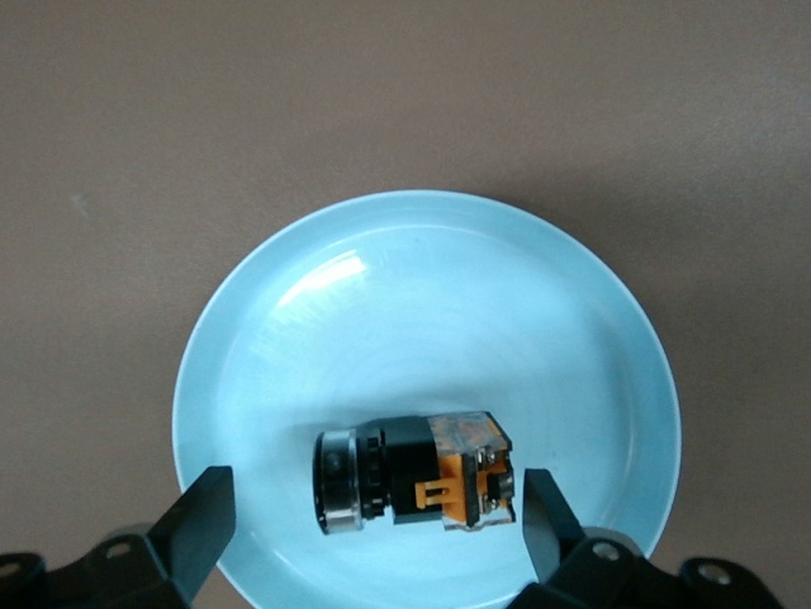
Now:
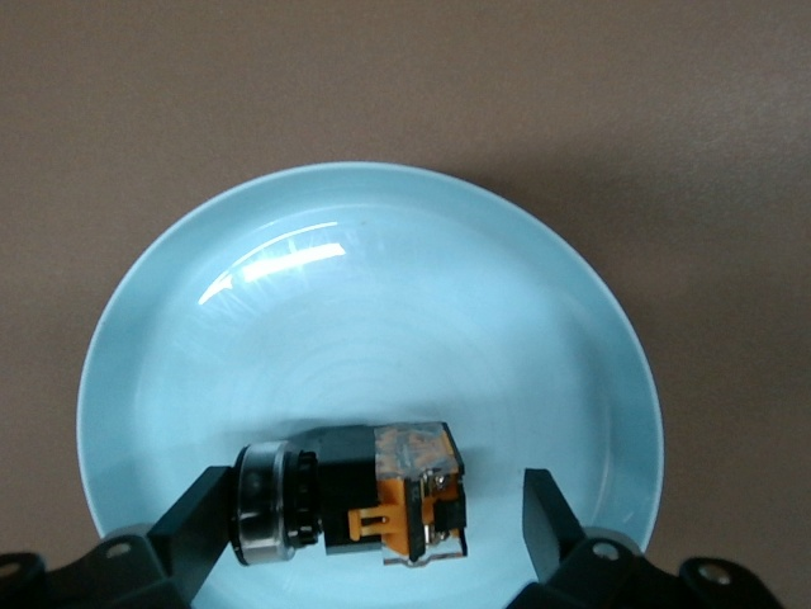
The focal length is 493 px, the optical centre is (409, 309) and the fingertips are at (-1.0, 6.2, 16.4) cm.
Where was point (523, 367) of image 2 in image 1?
[555, 360]
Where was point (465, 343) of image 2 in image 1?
[504, 340]
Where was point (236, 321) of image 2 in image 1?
[305, 327]
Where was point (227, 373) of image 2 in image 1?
[298, 372]
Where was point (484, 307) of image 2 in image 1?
[520, 309]
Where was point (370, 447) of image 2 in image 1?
[427, 432]
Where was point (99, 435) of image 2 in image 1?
[188, 430]
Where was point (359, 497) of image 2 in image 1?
[424, 472]
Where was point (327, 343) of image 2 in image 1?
[385, 343]
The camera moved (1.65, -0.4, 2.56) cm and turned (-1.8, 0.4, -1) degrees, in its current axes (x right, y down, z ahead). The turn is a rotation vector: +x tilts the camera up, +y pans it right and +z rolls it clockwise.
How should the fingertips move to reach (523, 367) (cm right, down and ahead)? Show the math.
Match in image 1: (555, 360)
Lens distortion: small
With the camera's turn undone = (555, 360) rotated by (1.8, -0.4, 1) degrees = (550, 347)
Parallax in x = 550 - 523 = 27 px
Pixels from centre = 550 - 409 = 141 px
Depth = (focal length * move right - pixels from centre * move ahead) / parallax = (493 * 1.65 - 141 * 2.56) / 27 = (813.45 - 360.96) / 27 = 452.49 / 27 = 16.8 cm
Right of the camera = (x - centre x) * depth / focal length = (523 - 409) * 16.8 / 493 = 3.9 cm
Down from the camera = (y - centre y) * depth / focal length = (367 - 309) * 16.8 / 493 = 2.0 cm
Offset = (right, down, depth) - fingertips = (3.9, 2.0, 16.8) - (-1.0, 6.2, 16.4) = (4.9, -4.2, 0.4) cm
Is that point where the fingertips would close? no
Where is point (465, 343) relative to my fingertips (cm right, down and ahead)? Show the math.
Match in image 1: (504, 340)
Lens distortion: small
With the camera's turn undone = (504, 340) rotated by (1.8, -0.4, 1) degrees = (500, 326)
Parallax in x = 500 - 465 = 35 px
Pixels from centre = 500 - 409 = 91 px
Depth = (focal length * move right - pixels from centre * move ahead) / parallax = (493 * 1.65 - 91 * 2.56) / 35 = (813.45 - 232.96) / 35 = 580.49 / 35 = 16.6 cm
Right of the camera = (x - centre x) * depth / focal length = (465 - 409) * 16.6 / 493 = 1.9 cm
Down from the camera = (y - centre y) * depth / focal length = (343 - 309) * 16.6 / 493 = 1.1 cm
Offset = (right, down, depth) - fingertips = (1.9, 1.1, 16.6) - (-1.0, 6.2, 16.4) = (2.9, -5.1, 0.2) cm
Is that point where the fingertips would close? no
